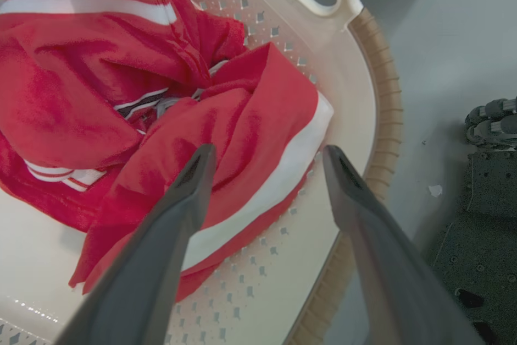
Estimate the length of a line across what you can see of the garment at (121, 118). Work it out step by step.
Physical size ≈ 19.1 cm
Opposite edges: (1, 7), (252, 239)
Size in pixels = √((252 - 1)² + (239 - 7)²) = 342 px
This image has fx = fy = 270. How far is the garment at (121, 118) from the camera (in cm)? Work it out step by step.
Distance from the camera = focal length × physical size / size in pixels = 270 × 19.1 / 342 = 15.1 cm
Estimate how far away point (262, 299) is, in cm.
13.8
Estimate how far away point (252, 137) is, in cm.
13.3
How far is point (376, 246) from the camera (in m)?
0.070
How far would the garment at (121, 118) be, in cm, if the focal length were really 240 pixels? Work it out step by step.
Distance from the camera = focal length × physical size / size in pixels = 240 × 19.1 / 342 = 13.4 cm
